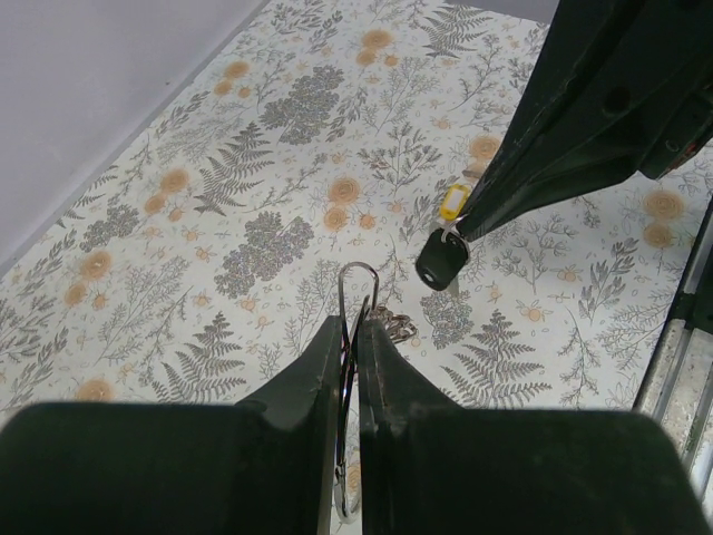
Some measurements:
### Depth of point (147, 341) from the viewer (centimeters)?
48.3 cm

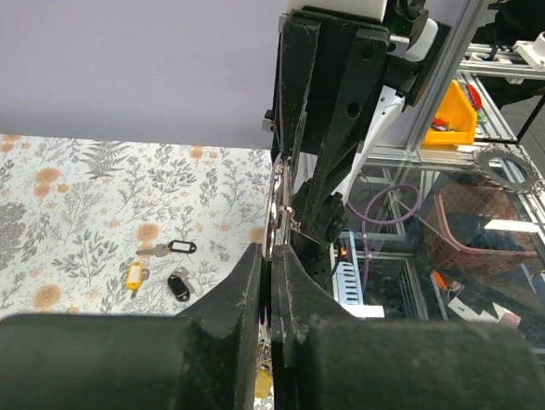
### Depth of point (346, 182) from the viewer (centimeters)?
53.5 cm

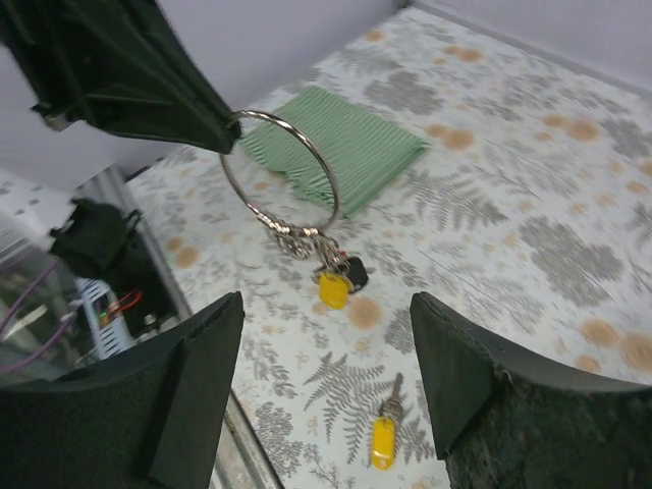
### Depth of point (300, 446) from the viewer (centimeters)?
41.9 cm

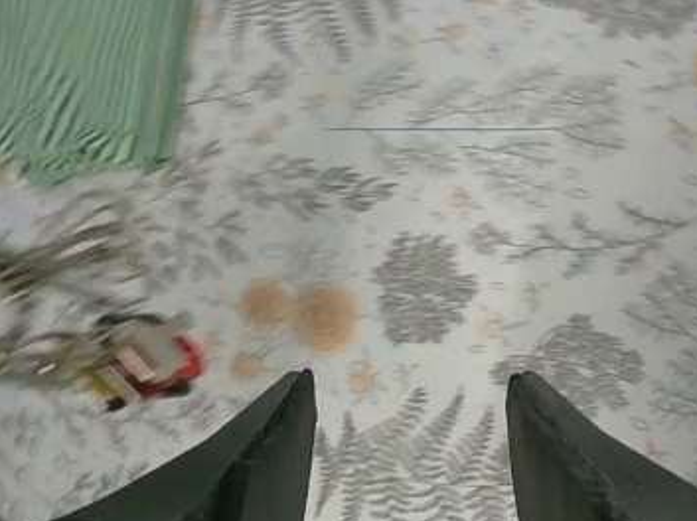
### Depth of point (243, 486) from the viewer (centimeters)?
9.0 cm

